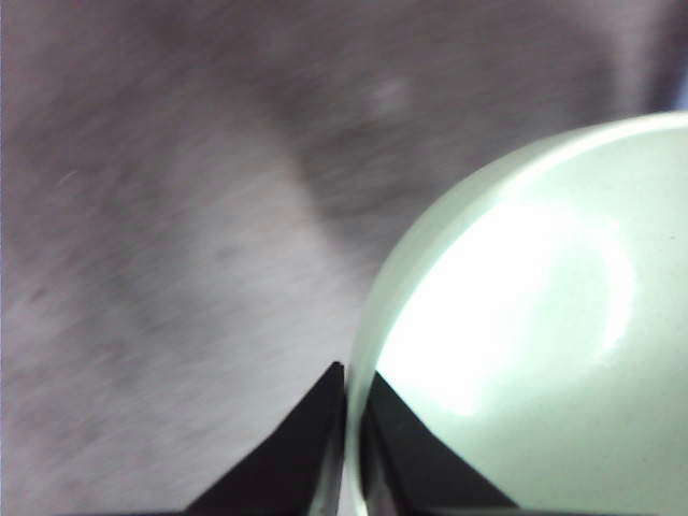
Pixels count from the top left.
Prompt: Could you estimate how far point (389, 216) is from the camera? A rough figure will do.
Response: about 8 inches

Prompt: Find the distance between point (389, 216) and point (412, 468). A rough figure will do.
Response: about 6 inches

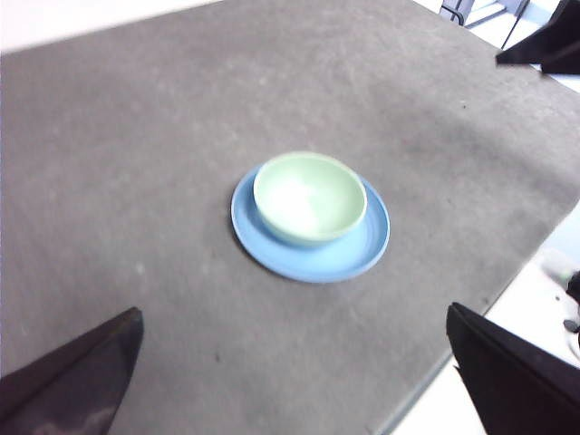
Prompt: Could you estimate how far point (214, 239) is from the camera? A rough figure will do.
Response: about 19 inches

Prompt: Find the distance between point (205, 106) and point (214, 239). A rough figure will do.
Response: about 10 inches

